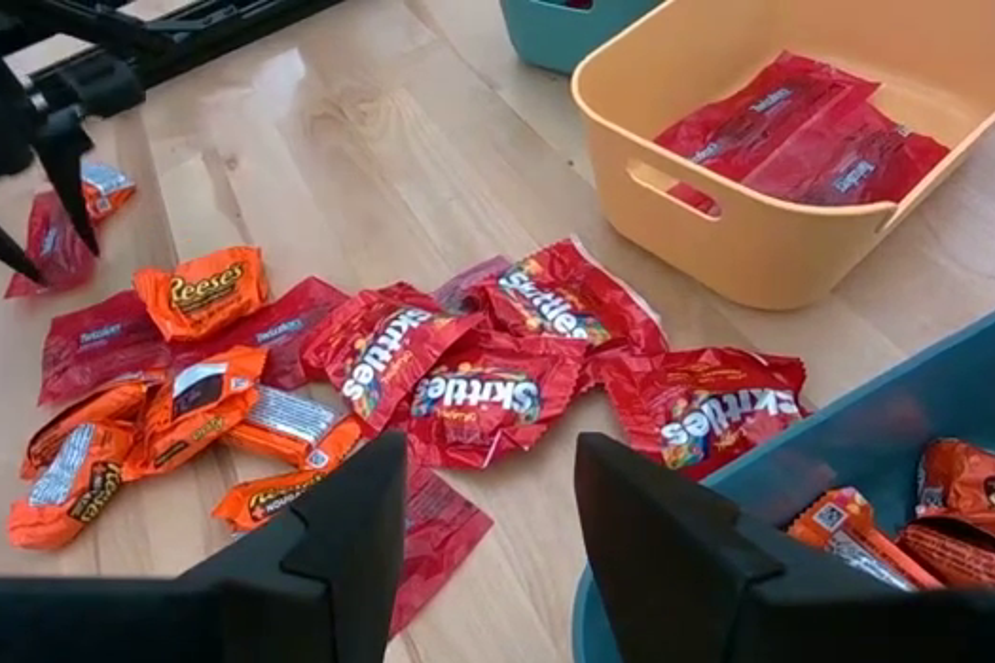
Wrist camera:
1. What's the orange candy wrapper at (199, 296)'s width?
0.063m
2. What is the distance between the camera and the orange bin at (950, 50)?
0.308m
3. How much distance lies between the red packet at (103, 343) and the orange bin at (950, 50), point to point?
0.472m
